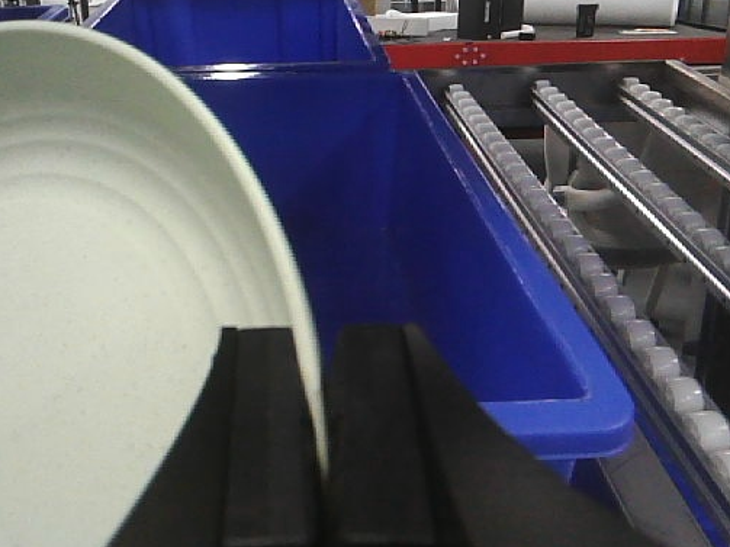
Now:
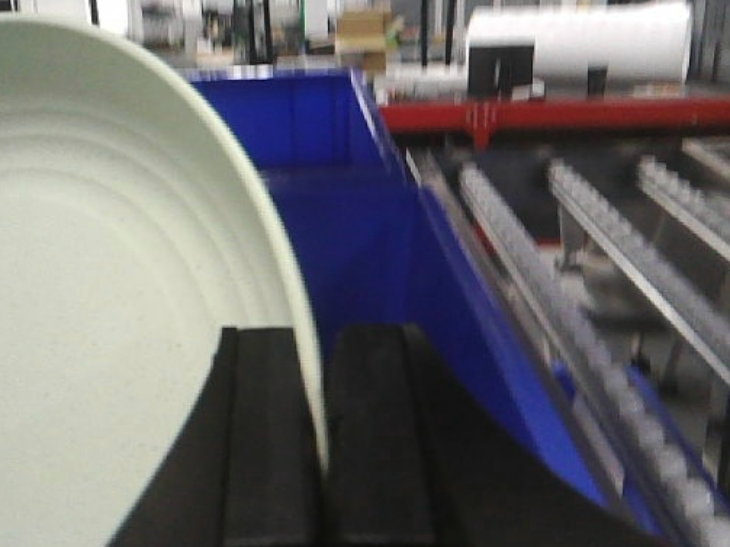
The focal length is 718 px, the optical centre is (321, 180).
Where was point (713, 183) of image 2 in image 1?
[694, 98]
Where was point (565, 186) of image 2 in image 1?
[551, 105]
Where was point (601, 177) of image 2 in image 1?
[587, 98]
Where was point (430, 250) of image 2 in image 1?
[413, 132]
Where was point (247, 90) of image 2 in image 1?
out of view
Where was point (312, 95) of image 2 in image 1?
[299, 8]
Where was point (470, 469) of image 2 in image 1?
on the gripper
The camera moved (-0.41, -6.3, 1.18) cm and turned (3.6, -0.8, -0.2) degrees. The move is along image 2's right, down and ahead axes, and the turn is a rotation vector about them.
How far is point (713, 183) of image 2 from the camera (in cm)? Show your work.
In image 1: (694, 98)
Lens distortion: small
Corrected for the turn = (694, 98) rotated by (-3.6, 0.8, 0.2) degrees = (705, 144)
Shift in y = 144 - 183 = -39 px
Pixels from centre = 144 - 180 = -36 px
Depth = (focal length * move down - pixels from centre * move ahead) / shift = (718 * (-6.3) - (-36) * 1.18) / (-39) = (-4523.4 - (-42.48)) / (-39) = -4480.92 / (-39) = 114.9 cm
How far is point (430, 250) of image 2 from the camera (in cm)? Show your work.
In image 1: (413, 132)
Lens distortion: small
Corrected for the turn = (413, 132) rotated by (-3.6, 0.8, 0.2) degrees = (423, 177)
Shift in y = 177 - 250 = -73 px
Pixels from centre = 177 - 180 = -3 px
Depth = (focal length * move down - pixels from centre * move ahead) / shift = (718 * (-6.3) - (-3) * 1.18) / (-73) = (-4523.4 - (-3.54)) / (-73) = -4519.86 / (-73) = 61.9 cm
